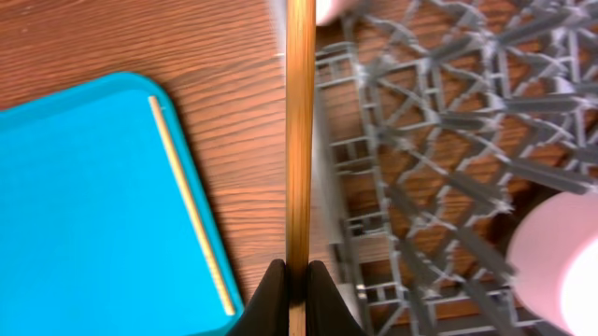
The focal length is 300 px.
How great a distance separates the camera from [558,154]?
0.867 ft

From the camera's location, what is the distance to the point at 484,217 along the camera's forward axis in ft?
0.893

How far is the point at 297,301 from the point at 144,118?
27.4 cm

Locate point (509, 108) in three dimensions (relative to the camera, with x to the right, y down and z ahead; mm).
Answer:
(173, -47, 244)

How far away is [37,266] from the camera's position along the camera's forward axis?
346 mm

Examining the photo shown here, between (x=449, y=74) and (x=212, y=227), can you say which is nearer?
(x=449, y=74)

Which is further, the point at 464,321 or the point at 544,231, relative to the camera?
the point at 464,321

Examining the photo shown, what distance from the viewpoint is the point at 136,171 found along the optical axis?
310mm

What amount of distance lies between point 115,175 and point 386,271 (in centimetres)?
29.3

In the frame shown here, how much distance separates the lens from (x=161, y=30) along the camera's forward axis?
0.934 ft

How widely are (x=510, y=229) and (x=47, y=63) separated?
475 mm

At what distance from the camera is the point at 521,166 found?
0.247m

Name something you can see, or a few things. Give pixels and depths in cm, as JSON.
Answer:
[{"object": "held chopstick", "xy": [299, 140], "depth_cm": 7.7}]

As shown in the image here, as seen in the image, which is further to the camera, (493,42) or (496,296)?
(496,296)

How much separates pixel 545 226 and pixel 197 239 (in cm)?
30.3

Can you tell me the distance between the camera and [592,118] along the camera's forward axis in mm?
254

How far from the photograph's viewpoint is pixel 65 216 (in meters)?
0.330

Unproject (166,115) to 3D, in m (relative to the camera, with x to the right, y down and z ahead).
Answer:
(-0.125, -0.050, 0.291)
